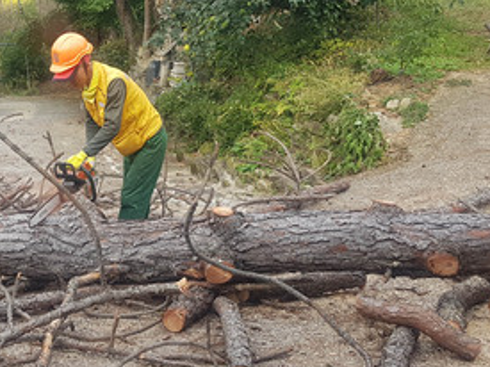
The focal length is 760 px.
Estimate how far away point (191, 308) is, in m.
3.994
